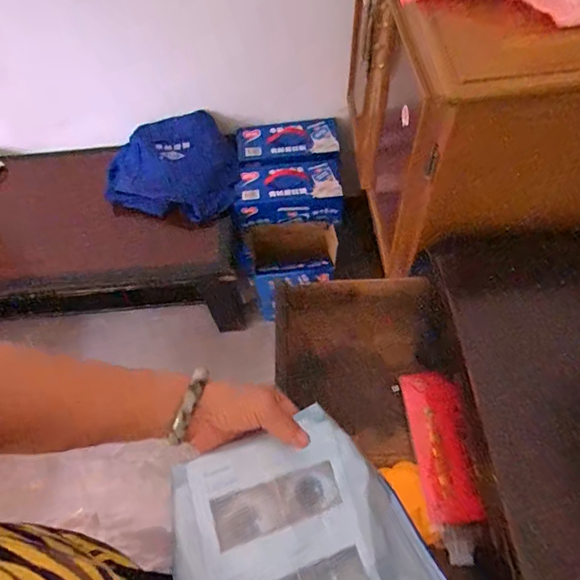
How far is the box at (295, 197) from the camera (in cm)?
125.9
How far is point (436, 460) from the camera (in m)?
0.567
